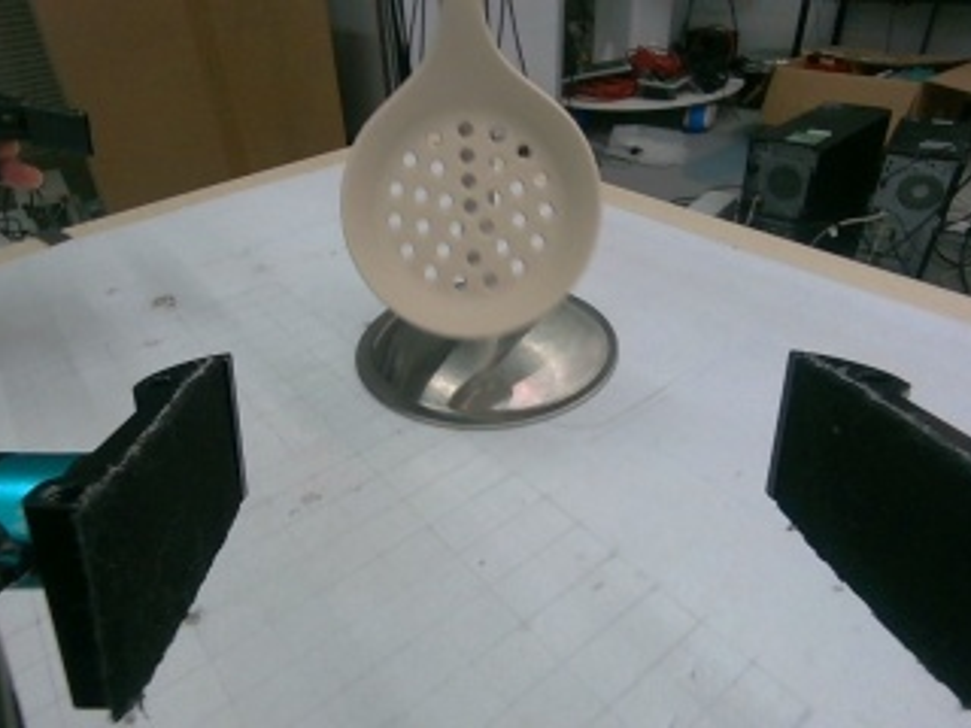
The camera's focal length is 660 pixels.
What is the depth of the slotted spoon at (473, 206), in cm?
30.3
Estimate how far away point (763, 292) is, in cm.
40.4
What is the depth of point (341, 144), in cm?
223.0
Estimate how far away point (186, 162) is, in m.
1.984
